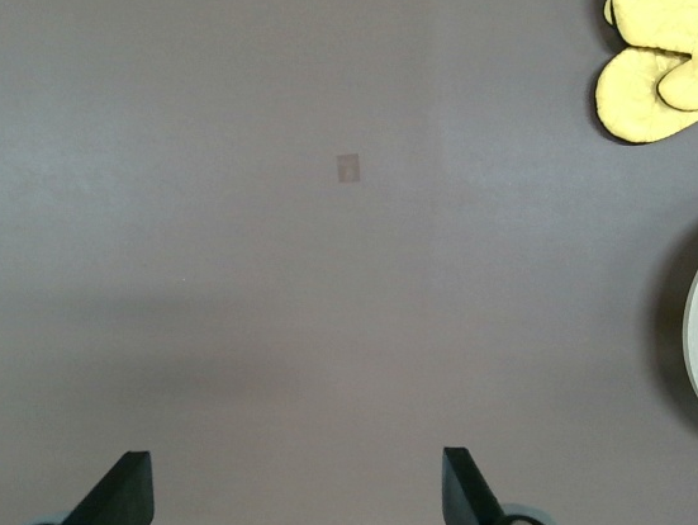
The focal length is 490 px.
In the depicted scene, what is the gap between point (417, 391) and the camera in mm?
549

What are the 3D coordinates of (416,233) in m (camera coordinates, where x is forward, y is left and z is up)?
(0.539, -0.072, 0.031)

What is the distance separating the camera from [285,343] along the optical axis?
21.49 inches

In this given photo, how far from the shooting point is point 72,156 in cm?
53.5

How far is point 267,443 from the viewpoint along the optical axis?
1.815ft

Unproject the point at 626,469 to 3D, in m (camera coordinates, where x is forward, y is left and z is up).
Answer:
(0.556, -0.313, -0.234)

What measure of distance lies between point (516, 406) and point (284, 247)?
313 millimetres

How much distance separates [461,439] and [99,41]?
0.596 metres

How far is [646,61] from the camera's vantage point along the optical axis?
51.6 centimetres

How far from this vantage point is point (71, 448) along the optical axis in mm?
554

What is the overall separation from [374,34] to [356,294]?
27.9cm

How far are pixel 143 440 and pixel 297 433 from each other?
17.9cm

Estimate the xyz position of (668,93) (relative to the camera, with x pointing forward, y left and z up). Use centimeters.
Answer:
(50.8, -32.2, 17.1)

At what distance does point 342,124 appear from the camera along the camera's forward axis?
1.748 ft

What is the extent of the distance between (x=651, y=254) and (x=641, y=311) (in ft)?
0.207

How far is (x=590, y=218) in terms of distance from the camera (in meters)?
0.539

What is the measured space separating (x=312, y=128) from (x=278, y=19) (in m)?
0.121

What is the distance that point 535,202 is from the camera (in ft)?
1.766
